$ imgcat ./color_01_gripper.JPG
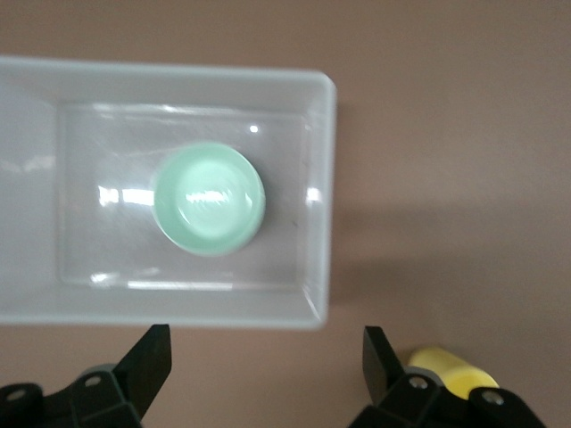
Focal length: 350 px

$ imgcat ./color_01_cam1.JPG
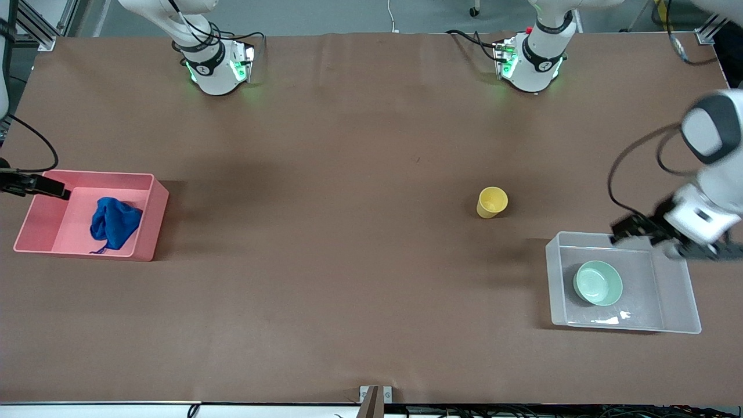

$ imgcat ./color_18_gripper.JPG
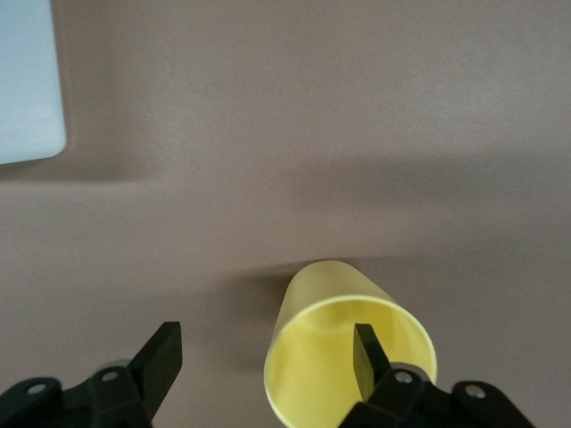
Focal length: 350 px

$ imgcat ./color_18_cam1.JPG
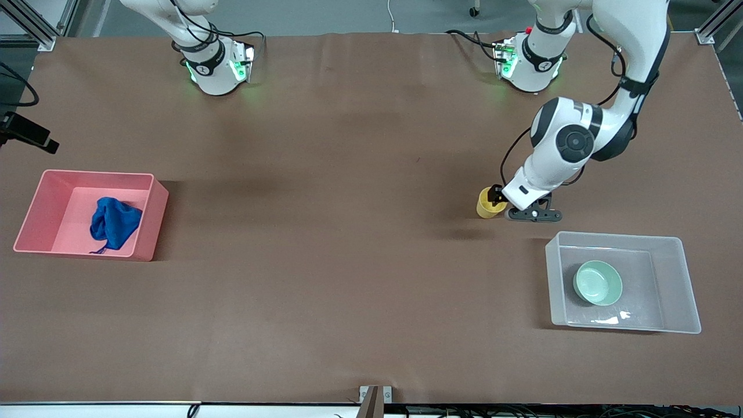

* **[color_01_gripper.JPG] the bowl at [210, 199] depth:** 413 millimeters
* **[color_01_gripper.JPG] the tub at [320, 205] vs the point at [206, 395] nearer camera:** the tub at [320, 205]
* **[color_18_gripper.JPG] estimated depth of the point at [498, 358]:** 239 millimeters
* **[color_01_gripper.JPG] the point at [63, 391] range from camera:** 109 millimeters
